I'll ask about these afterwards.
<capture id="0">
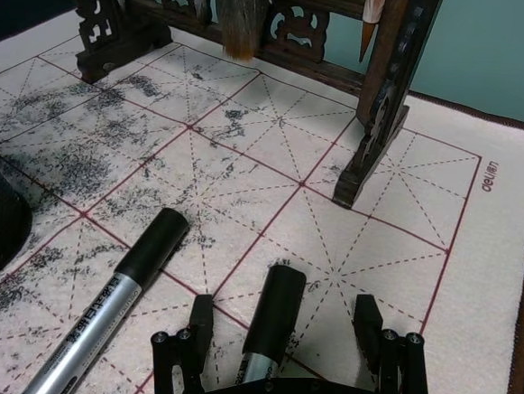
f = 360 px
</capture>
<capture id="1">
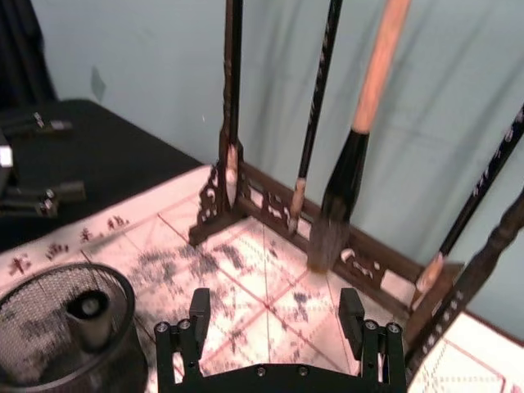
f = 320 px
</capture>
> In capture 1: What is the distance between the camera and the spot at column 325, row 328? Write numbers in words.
Thirty-two centimetres.
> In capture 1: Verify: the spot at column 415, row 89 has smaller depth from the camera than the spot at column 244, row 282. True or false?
True.
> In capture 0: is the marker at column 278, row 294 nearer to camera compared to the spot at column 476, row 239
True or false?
True.
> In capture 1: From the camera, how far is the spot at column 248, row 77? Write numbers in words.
Forty-one centimetres.
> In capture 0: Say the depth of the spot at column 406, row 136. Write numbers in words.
Twenty-seven centimetres.
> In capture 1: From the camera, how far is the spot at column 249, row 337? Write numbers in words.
Thirty-one centimetres.
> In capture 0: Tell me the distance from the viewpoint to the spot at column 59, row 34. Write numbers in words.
Thirty-six centimetres.
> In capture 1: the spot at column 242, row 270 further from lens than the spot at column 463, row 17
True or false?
True.
